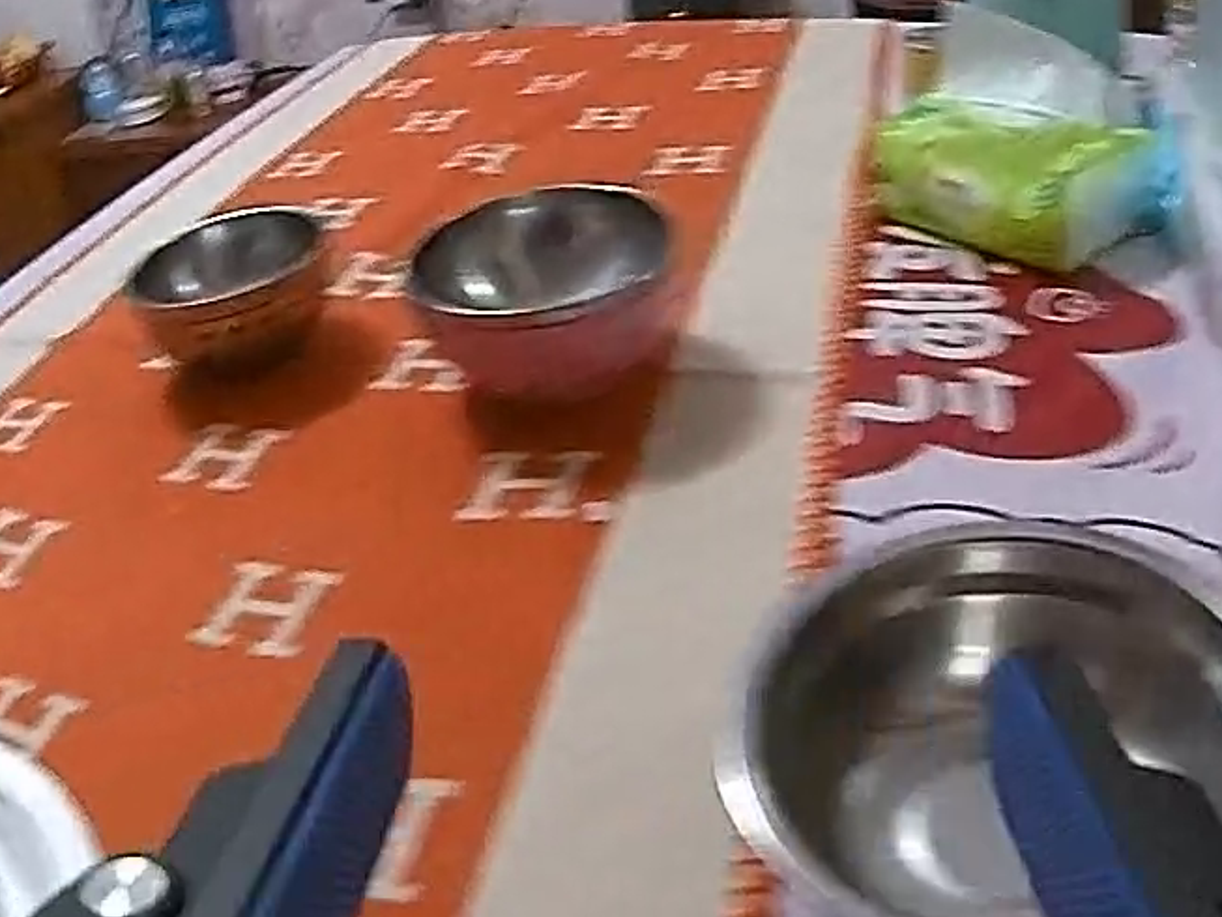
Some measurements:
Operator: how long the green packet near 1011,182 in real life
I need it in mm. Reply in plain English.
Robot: The longest measurement of the green packet near 1011,182 is around 150 mm.
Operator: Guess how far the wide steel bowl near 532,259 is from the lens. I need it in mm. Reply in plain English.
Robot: The wide steel bowl near 532,259 lies at roughly 520 mm from the camera.
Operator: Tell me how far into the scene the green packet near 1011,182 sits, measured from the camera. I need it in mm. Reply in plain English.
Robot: The green packet near 1011,182 appears at a camera distance of 569 mm.
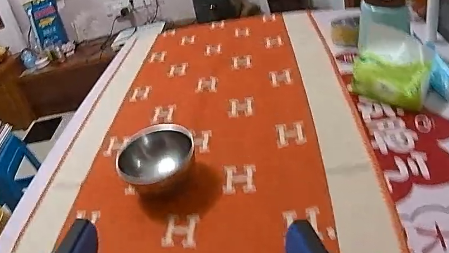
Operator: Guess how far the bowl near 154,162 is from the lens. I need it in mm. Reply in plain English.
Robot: The bowl near 154,162 lies at roughly 487 mm from the camera.
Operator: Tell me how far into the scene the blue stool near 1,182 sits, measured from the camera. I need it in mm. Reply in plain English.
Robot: The blue stool near 1,182 appears at a camera distance of 1172 mm.
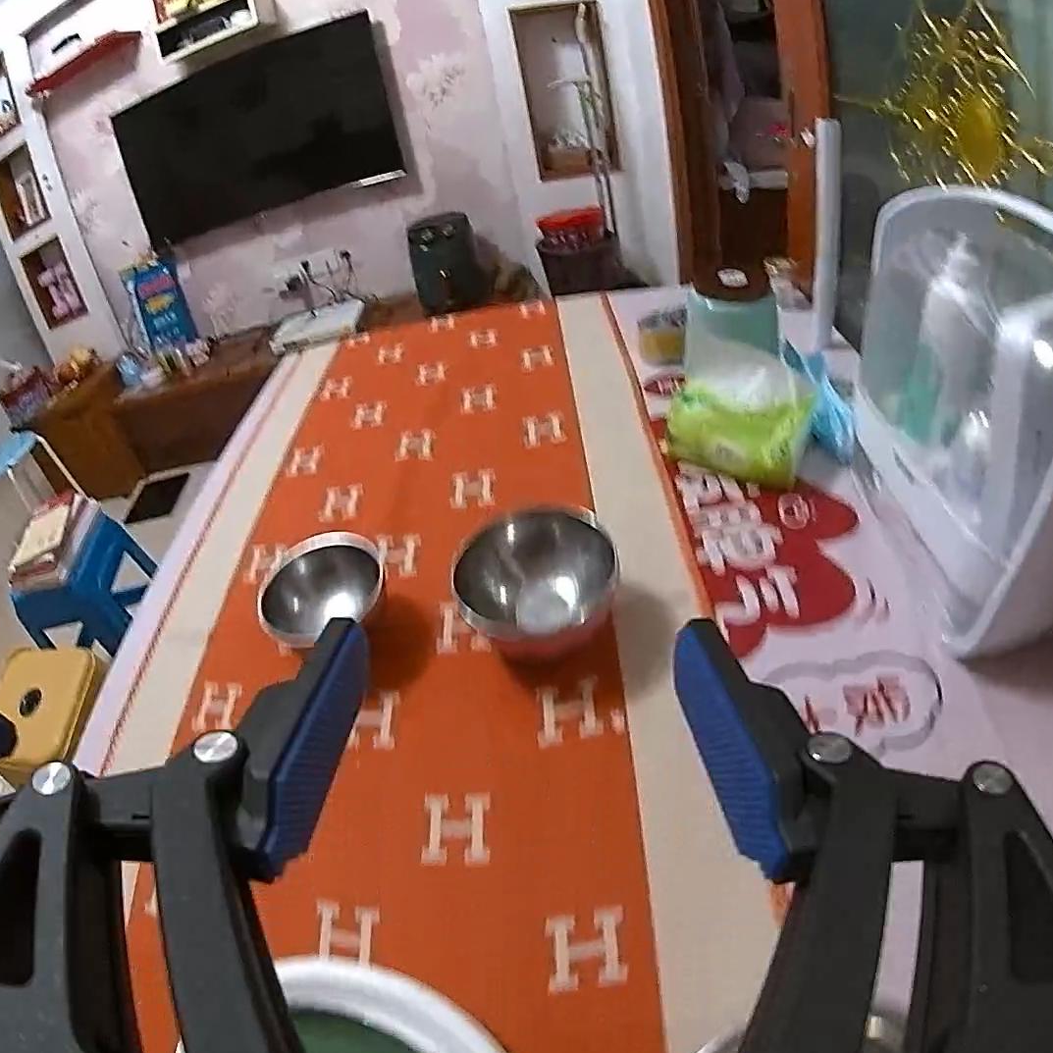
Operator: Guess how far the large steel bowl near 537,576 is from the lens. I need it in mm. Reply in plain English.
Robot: The large steel bowl near 537,576 lies at roughly 455 mm from the camera.
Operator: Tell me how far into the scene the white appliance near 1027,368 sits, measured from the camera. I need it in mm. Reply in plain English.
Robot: The white appliance near 1027,368 appears at a camera distance of 243 mm.
